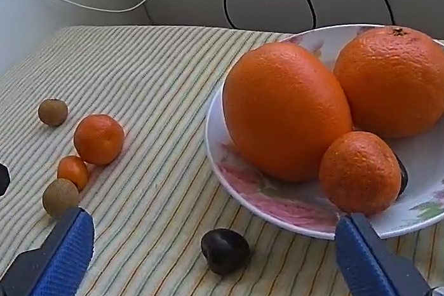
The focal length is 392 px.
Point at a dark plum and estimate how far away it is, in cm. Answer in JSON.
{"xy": [224, 250], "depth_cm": 18.3}
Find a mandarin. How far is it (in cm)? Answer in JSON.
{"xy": [360, 172], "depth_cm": 15.4}
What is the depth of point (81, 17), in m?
0.561
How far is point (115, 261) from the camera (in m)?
0.208
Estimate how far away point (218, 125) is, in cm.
23.4
